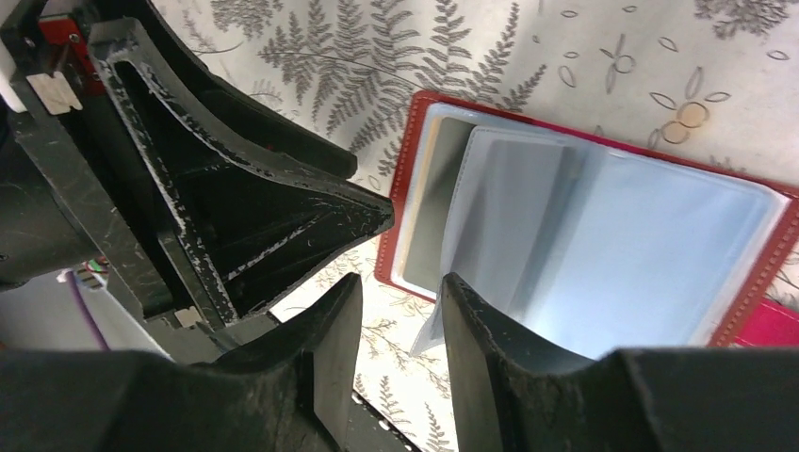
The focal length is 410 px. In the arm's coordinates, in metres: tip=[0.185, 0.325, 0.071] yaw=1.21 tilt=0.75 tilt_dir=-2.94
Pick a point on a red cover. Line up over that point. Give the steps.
Red cover: pixel (780, 242)
Going straight down, the gripper lands at: (450, 244)
Error right in the picture ≈ 0.121 m
Error up in the picture ≈ 0.013 m
Picture right, in the arm's axes = (cos(yaw), sin(yaw)) = (cos(1.21), sin(1.21)) = (0.353, 0.936)
Picture up, in the arm's axes = (-sin(yaw), cos(yaw)) = (-0.936, 0.353)
Move = error right × picture right + error up × picture up = 0.121 × (0.353, 0.936) + 0.013 × (-0.936, 0.353) = (0.031, 0.118) m
Goal = tip + move = (0.185, 0.325) + (0.031, 0.118) = (0.216, 0.443) m
Distance to move = √(0.031² + 0.118²) = 0.122 m
Lined up before the move (within 0.02 m)? 0.122 ≥ 0.02, so no
